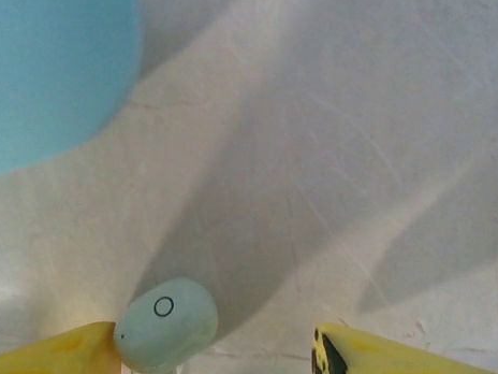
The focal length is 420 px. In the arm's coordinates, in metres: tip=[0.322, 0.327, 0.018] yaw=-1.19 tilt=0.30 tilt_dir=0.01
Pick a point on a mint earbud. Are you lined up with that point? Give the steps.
Mint earbud: at (164, 325)
Going straight down, the gripper lands at: (215, 337)
Gap right in the image ≈ -0.010 m
Gap up in the image ≈ 0.009 m
Image right, in the arm's axes = (cos(yaw), sin(yaw)) = (cos(-1.19), sin(-1.19)) = (0.372, -0.928)
Image up, in the arm's axes = (-sin(yaw), cos(yaw)) = (0.928, 0.372)
Move = gap right × image right + gap up × image up = -0.010 × (0.372, -0.928) + 0.009 × (0.928, 0.372) = (0.005, 0.013) m
Target = tip + move = (0.322, 0.327) + (0.005, 0.013) = (0.327, 0.340) m
Distance to move = √(0.005² + 0.013²) = 0.014 m
Lined up (within 0.02 m)? 0.014 < 0.02, so yes
